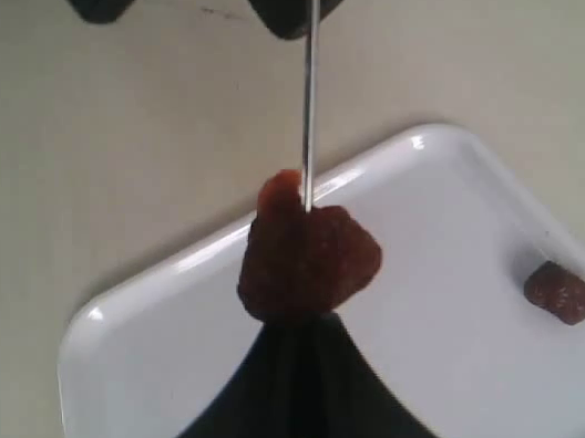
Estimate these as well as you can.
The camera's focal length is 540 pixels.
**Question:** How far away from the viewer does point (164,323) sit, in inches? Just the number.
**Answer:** 11.9

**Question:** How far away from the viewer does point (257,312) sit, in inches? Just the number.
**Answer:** 4.1

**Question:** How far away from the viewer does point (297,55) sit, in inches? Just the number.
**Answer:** 15.3

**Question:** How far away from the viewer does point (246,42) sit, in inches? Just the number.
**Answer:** 16.3

